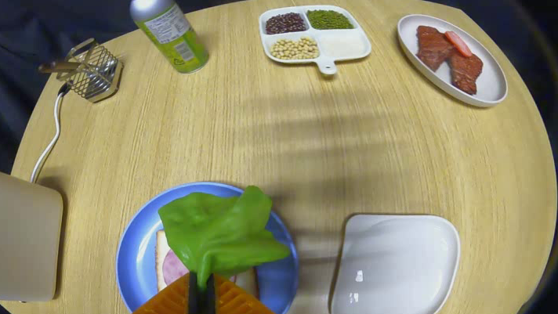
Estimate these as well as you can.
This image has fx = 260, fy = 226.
Depth reading at the bench seen at <290, 131>?
around 12.3 inches
whether the greens seen at <221, 233> is farther from the viewer than the white tray seen at <394, 272>
no
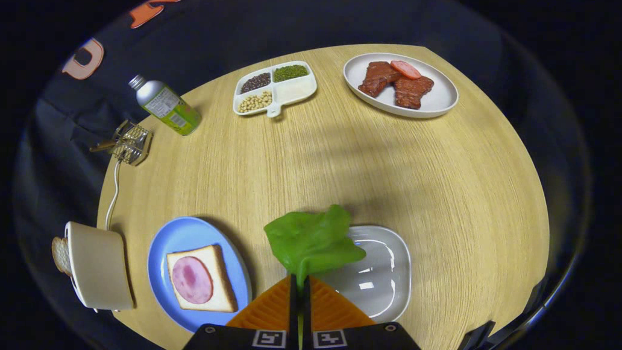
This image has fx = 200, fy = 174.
Depth reading at the leafy greens seen at <311, 239>?
around 5.8 inches
whether the white tray seen at <386, 274> is farther from the viewer than the blue plate seen at <175, 242>
no
